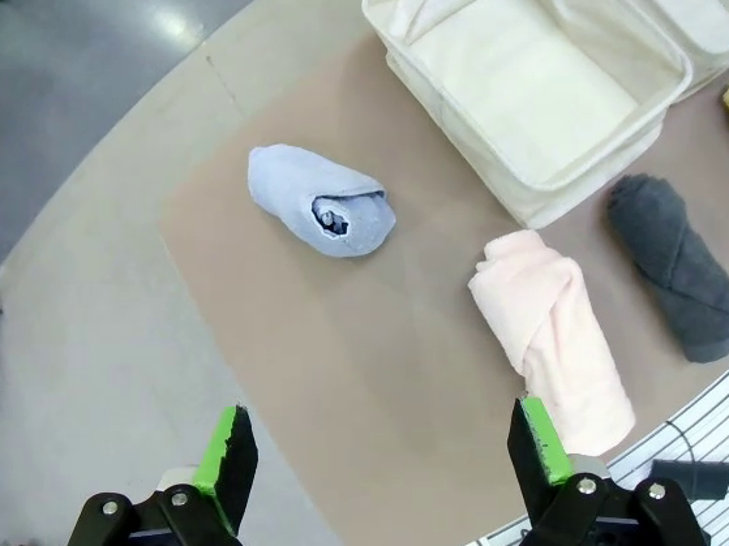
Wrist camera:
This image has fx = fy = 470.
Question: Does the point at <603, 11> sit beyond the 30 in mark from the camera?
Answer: no

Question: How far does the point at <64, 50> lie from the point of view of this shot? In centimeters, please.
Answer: 196.9

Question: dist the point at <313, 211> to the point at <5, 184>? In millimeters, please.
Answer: 2537

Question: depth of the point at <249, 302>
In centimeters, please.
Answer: 57.4

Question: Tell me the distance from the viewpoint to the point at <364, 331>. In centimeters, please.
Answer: 53.6

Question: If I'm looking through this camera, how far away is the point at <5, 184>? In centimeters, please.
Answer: 201.3

